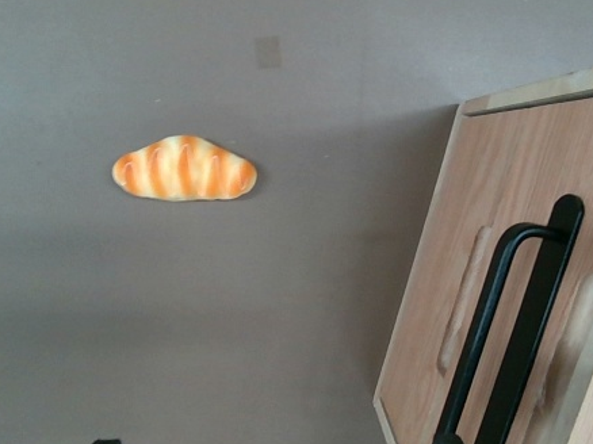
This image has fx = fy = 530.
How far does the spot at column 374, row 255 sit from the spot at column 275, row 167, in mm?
Roughly 139 millimetres.
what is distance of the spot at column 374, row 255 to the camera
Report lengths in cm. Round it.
Around 56 centimetres.
